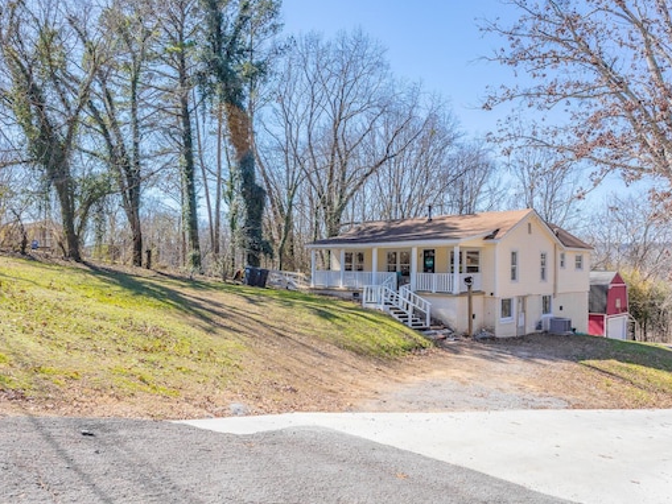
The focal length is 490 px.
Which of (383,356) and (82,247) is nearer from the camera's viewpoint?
(383,356)

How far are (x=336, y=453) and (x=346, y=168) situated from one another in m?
30.7

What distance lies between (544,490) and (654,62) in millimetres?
11797

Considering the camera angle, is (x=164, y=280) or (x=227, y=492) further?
(x=164, y=280)

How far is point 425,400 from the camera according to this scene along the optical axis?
10350 millimetres

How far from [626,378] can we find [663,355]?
22.5ft

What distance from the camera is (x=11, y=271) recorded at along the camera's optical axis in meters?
13.4

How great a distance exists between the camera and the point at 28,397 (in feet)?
18.7

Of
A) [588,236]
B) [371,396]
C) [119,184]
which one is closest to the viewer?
[371,396]

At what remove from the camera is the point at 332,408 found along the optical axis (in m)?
8.57

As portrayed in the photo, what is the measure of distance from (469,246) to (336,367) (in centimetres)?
1004

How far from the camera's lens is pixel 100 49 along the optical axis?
732 inches

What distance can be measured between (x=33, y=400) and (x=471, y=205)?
121ft

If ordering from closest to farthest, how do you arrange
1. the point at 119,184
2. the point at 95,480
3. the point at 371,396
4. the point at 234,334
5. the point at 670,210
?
1. the point at 95,480
2. the point at 670,210
3. the point at 371,396
4. the point at 234,334
5. the point at 119,184

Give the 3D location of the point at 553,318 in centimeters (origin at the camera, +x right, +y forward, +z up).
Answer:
(1006, 2304, -310)

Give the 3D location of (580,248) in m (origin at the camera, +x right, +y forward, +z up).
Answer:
(12.35, 25.31, 0.16)

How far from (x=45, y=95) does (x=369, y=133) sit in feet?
71.9

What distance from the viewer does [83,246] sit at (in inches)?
955

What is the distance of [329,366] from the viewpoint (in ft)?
40.1

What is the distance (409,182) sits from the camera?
3763 cm

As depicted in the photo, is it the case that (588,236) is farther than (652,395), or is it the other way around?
(588,236)

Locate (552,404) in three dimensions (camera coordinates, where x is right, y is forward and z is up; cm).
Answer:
(483, 1110, -341)

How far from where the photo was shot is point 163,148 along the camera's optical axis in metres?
25.1
